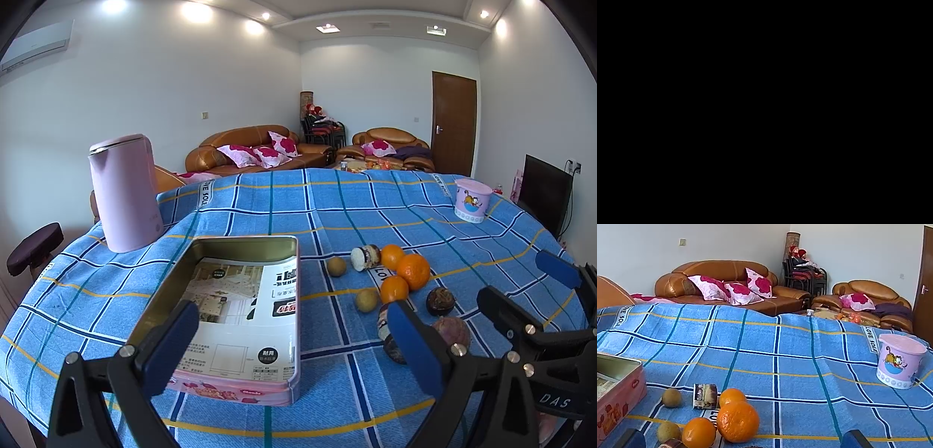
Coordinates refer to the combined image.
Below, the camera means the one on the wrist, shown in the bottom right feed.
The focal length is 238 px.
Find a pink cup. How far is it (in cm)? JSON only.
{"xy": [900, 365], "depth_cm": 37.0}
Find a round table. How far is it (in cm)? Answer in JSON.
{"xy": [913, 444], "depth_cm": 24.8}
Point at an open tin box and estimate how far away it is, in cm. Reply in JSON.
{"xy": [600, 429], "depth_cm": 22.8}
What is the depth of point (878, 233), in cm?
320.3
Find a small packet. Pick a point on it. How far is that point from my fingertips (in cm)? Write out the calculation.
Where the fingertips would meet: at (743, 428), depth ≈ 12.9 cm
Small packet: at (705, 395), depth ≈ 29.8 cm
Forward = object depth - fingertip depth = 29.8 - 12.9 = 16.9 cm
Right of the fingertips ≈ -4.7 cm
Down from the fingertips ≈ 0.5 cm
Total distance = √(forward² + right² + down²) = √(16.9² + (-4.7)² + 0.5²) = 17.5 cm
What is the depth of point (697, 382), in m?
0.363
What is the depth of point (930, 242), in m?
2.666
